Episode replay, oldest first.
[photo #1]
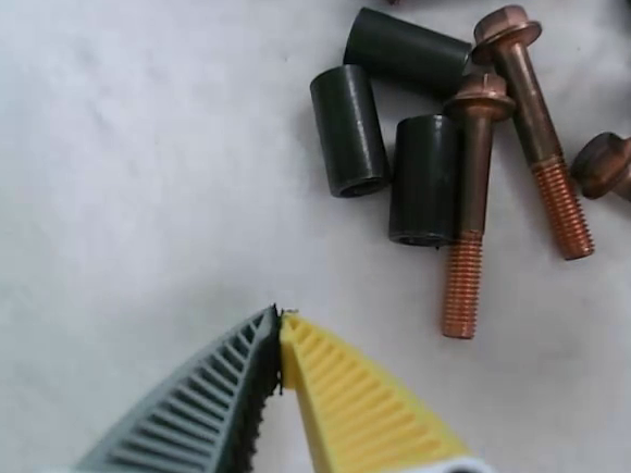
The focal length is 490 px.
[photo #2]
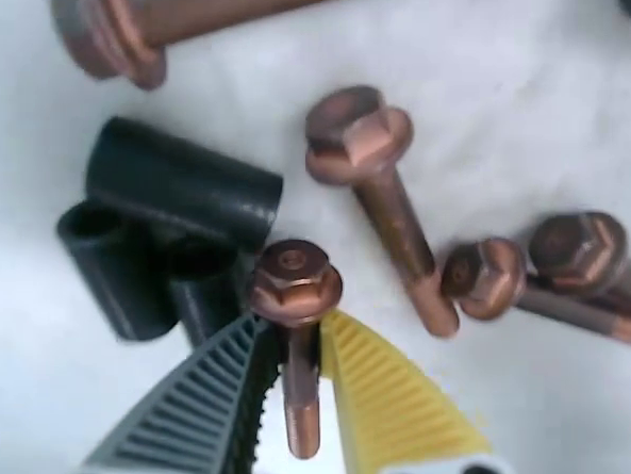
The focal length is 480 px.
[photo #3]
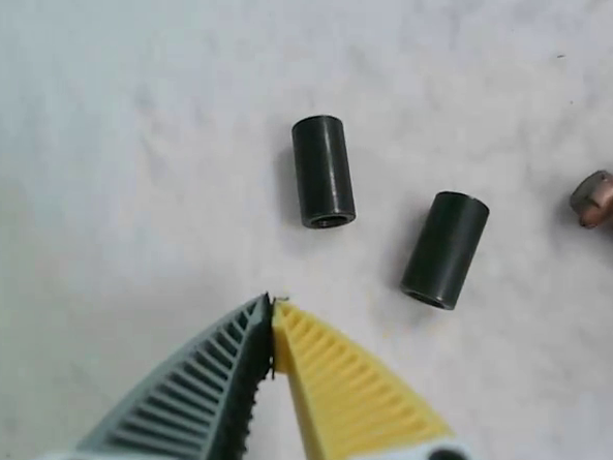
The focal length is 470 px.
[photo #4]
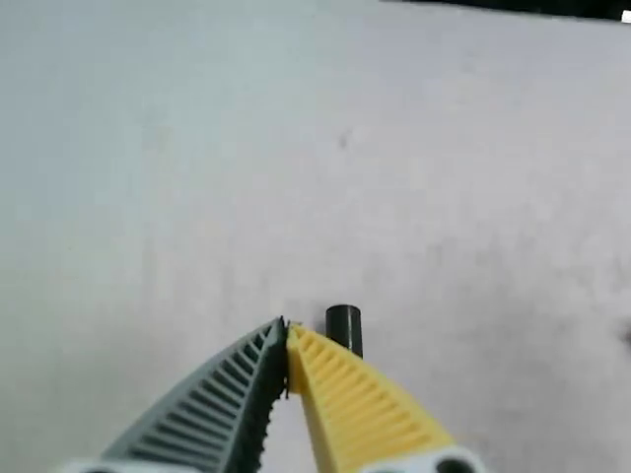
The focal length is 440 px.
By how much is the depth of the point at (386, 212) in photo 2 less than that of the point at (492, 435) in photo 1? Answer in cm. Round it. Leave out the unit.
4
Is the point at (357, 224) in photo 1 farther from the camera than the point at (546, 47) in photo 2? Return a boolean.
True
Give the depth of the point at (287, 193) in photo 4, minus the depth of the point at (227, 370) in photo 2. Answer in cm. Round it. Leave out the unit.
19
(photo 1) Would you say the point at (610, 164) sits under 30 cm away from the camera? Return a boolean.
True
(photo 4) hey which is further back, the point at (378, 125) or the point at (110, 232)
point at (378, 125)
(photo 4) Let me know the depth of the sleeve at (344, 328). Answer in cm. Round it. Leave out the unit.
22
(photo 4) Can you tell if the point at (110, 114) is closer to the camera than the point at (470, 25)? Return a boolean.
True
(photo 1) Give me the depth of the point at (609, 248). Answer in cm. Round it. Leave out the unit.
15
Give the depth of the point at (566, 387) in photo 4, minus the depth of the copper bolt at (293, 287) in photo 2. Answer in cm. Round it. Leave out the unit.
12
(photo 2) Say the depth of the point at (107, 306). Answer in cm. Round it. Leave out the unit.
12
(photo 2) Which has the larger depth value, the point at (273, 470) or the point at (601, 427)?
point at (273, 470)
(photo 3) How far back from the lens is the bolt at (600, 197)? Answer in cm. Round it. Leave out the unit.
15
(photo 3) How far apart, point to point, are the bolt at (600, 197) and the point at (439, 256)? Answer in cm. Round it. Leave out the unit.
6
